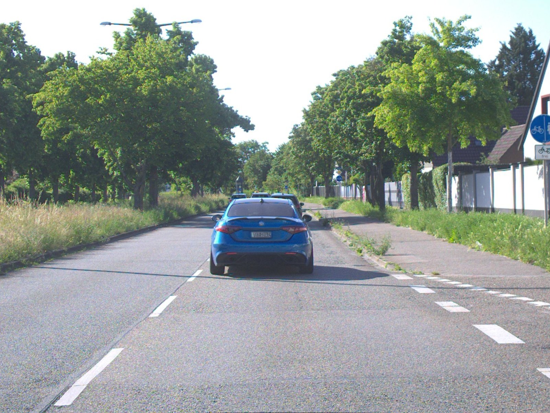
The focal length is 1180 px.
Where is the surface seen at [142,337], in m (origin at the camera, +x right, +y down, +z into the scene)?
(-1.37, 1.34, 12.17)

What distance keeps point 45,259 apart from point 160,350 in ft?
50.0

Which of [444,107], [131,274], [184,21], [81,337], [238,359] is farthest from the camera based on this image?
[184,21]

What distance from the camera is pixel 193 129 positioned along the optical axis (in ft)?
197

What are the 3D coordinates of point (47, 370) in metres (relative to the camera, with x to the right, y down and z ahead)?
(-1.94, 1.38, 10.03)

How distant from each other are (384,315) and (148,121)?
43039 mm

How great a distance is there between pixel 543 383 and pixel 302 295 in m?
8.23

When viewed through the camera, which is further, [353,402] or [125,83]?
[125,83]

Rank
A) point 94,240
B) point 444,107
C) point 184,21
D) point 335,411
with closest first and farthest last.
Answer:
point 335,411 < point 94,240 < point 444,107 < point 184,21

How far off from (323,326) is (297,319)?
35.7 inches

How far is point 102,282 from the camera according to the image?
2011 centimetres

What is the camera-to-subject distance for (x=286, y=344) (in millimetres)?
11215

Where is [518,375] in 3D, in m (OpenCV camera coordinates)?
(1.87, 1.29, 9.05)

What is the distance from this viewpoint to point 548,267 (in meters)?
20.9

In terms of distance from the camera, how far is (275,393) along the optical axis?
8591 mm

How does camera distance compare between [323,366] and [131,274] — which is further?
[131,274]

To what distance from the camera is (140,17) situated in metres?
69.1

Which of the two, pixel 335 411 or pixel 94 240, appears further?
pixel 94 240

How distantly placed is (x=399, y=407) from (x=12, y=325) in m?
6.67

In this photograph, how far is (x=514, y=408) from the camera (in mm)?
7920

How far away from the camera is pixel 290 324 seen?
43.0ft

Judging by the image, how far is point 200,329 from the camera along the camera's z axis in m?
12.8

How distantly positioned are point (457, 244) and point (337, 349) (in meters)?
20.3
